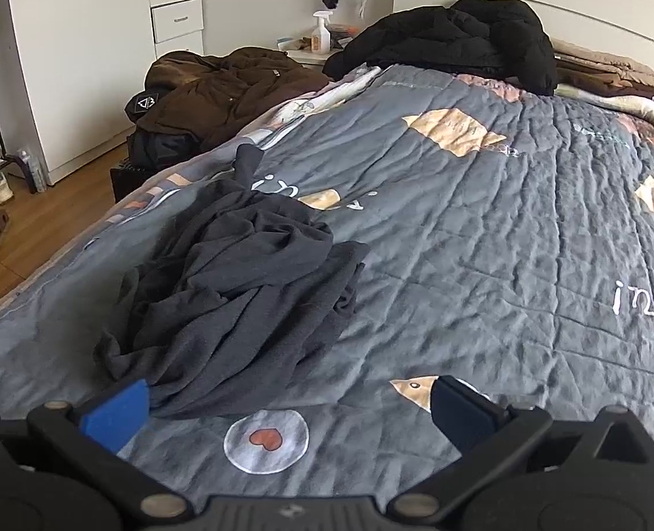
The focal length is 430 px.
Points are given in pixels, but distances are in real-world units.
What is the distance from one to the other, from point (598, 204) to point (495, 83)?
2.364ft

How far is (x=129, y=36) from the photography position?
1698mm

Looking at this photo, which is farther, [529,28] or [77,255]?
[529,28]

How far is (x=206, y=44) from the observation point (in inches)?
85.48

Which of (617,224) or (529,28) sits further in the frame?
(529,28)

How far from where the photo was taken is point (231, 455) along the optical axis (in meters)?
0.313

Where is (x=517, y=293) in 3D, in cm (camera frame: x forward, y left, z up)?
(47.8, -22.6, -3.2)

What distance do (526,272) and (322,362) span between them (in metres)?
0.294

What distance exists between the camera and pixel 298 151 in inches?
28.95

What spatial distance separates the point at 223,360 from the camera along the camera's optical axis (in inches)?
12.55

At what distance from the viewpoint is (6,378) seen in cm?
33.8

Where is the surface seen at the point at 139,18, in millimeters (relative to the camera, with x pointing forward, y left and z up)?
(1699, 874, 1208)

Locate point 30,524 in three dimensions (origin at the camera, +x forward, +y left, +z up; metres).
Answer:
(0.039, 0.038, -0.034)

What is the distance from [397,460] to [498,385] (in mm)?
130

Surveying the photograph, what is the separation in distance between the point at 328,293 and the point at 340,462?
6.16 inches

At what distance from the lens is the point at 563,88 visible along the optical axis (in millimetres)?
1194

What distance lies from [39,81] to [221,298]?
1658mm

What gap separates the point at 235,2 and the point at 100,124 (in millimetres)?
963

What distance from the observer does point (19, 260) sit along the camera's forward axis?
123.6 cm

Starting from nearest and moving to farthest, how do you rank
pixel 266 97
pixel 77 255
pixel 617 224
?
pixel 77 255 → pixel 617 224 → pixel 266 97

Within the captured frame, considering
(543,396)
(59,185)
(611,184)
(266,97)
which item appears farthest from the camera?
(59,185)

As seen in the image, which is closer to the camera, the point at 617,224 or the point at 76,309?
the point at 76,309

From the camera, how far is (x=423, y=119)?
895 mm
